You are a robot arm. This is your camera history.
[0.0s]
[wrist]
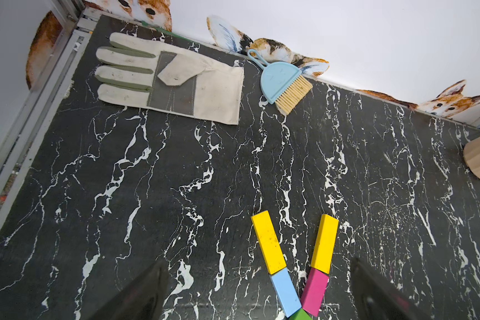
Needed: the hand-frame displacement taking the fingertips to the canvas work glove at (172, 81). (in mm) That's 162 mm left, 58 mm up and 309 mm forward.
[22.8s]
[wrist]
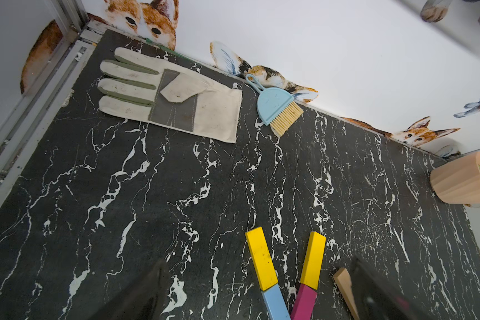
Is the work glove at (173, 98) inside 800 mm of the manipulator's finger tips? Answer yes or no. Yes
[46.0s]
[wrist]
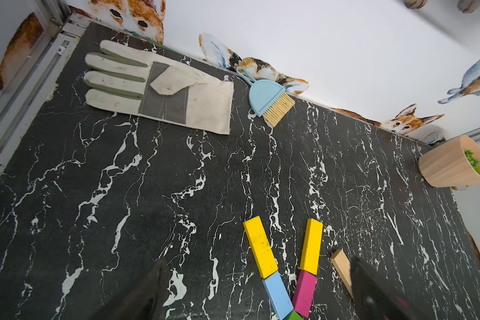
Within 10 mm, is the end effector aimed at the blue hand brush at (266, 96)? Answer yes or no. No
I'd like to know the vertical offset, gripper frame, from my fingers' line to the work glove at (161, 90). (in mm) The work glove at (161, 90) is 44 mm up.
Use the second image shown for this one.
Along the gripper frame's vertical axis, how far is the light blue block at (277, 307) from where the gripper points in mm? Estimate: 242 mm down.
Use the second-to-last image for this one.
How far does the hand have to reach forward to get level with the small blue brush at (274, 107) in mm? That'd be 392 mm.
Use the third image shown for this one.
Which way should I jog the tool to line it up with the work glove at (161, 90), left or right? Left for the work glove at (161, 90).
